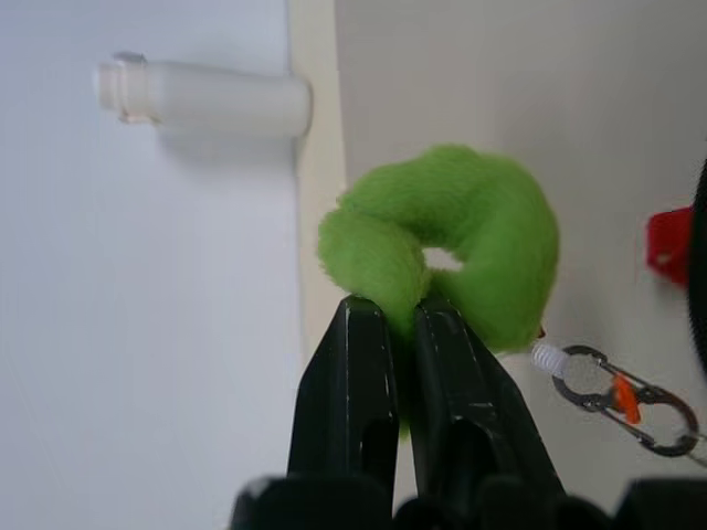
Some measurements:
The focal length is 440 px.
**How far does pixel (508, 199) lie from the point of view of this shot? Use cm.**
About 9.5 cm from the camera.

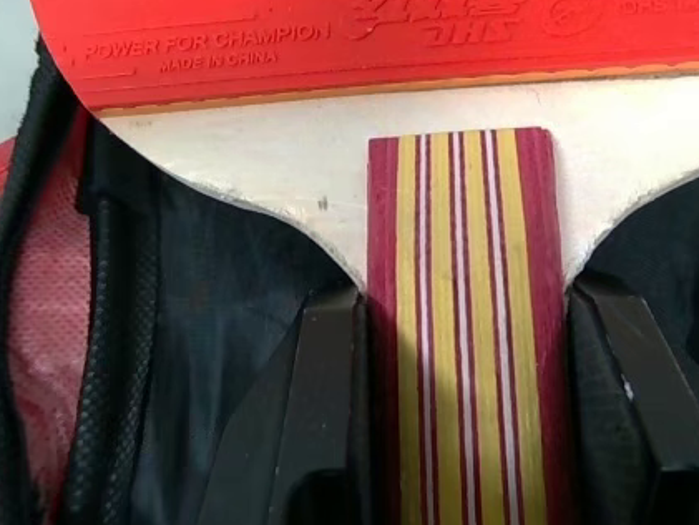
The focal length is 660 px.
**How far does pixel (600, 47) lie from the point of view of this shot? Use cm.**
About 9.3 cm from the camera.

